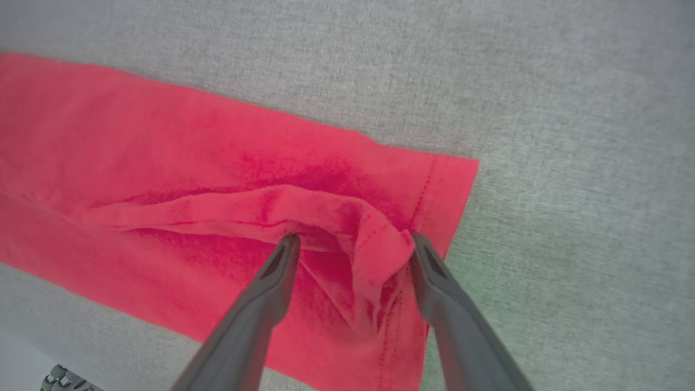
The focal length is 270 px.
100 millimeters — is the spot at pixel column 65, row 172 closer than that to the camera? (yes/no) no
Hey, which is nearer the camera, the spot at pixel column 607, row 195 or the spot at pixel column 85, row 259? That's the spot at pixel column 607, row 195.
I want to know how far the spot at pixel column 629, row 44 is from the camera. About 114 millimeters.
